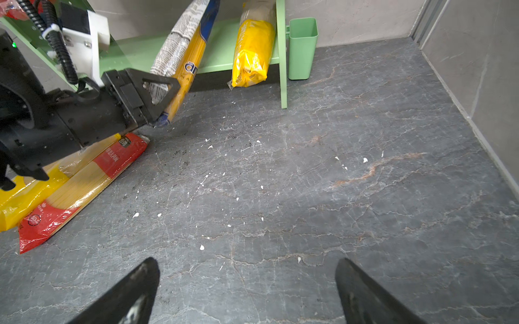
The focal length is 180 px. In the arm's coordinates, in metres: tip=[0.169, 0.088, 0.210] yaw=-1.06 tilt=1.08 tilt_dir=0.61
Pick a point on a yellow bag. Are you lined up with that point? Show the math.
Yellow bag: pixel (256, 33)
Where the gripper would land if it went straight down: (272, 283)
Gap right in the image ≈ 0.014 m (measured in the arm's xy plane; from this camera angle, the point appears left of the landing spot)
Gap up in the image ≈ 0.342 m
Image right, in the arm's axes = (cos(yaw), sin(yaw)) = (cos(-1.06), sin(-1.06)) = (0.489, -0.872)
Image up, in the arm's axes = (-sin(yaw), cos(yaw)) = (0.872, 0.489)
Move = gap right × image right + gap up × image up = 0.014 × (0.489, -0.872) + 0.342 × (0.872, 0.489) = (0.305, 0.155) m
Goal = tip + move = (0.169, 0.088) + (0.305, 0.155) = (0.474, 0.243) m
Distance to move = √(0.305² + 0.155²) = 0.342 m
Lined up (within 0.02 m)? 0.342 ≥ 0.02, so no
